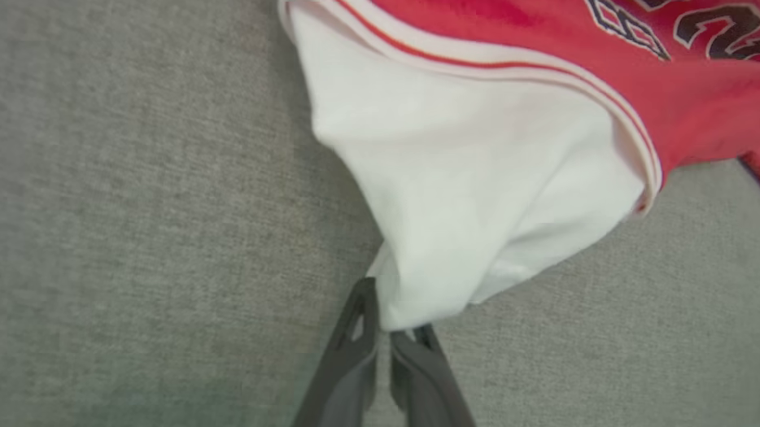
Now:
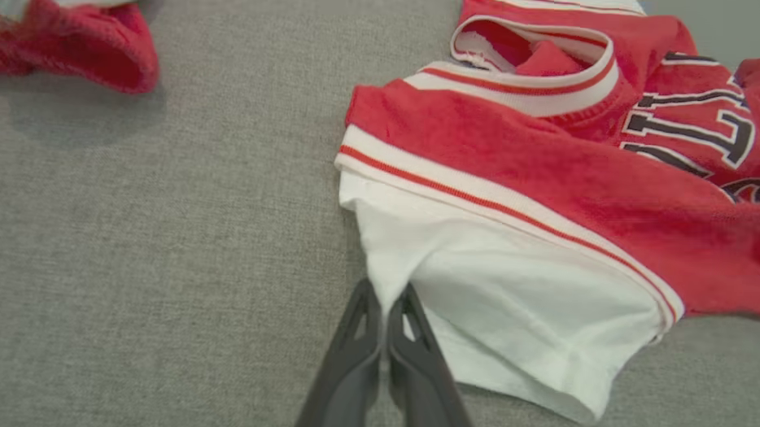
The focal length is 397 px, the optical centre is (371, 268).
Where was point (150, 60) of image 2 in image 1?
out of view
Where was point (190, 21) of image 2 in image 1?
out of view
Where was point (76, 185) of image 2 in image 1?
out of view
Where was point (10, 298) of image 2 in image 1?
out of view
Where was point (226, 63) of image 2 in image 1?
out of view
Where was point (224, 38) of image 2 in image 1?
out of view
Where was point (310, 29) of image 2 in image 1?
out of view
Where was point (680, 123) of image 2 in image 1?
out of view
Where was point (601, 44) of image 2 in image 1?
out of view
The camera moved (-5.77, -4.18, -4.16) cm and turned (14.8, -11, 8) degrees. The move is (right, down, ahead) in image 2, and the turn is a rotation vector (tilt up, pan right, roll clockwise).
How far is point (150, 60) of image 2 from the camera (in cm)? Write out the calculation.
Match in image 1: out of view, so can't triangulate
Depth ~ 15.0 cm
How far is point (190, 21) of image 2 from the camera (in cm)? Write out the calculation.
Match in image 1: out of view, so can't triangulate
Depth ~ 20.1 cm
